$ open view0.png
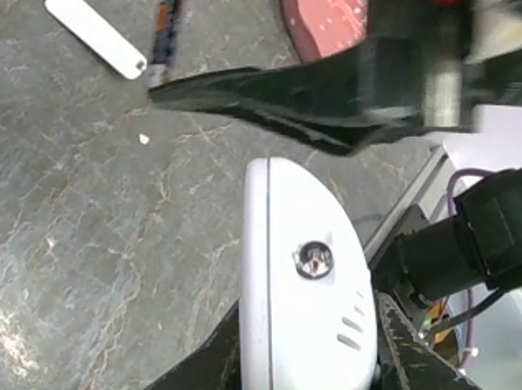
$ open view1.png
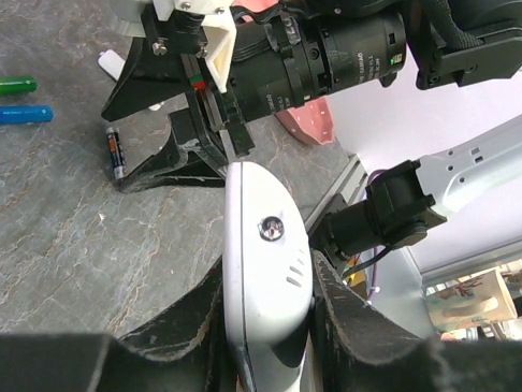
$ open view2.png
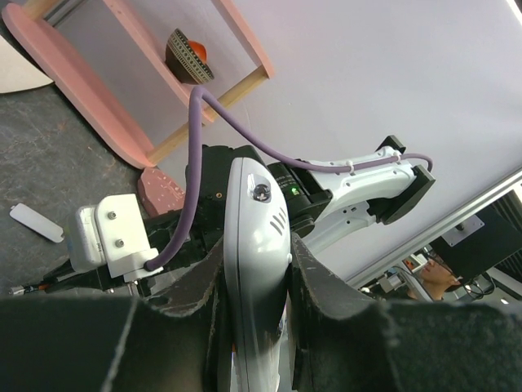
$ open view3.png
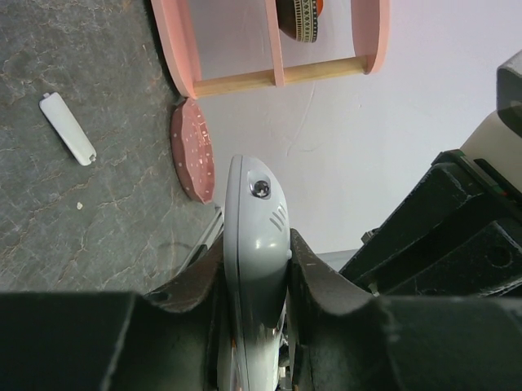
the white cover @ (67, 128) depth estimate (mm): 262
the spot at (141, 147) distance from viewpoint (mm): 407
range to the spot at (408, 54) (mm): 689
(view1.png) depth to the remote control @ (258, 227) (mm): 92
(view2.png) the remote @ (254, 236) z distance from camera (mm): 87
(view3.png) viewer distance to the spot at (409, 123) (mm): 734
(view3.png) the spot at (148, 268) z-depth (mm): 385
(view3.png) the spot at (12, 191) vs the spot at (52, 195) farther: spot at (52, 195)
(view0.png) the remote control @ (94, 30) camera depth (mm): 373
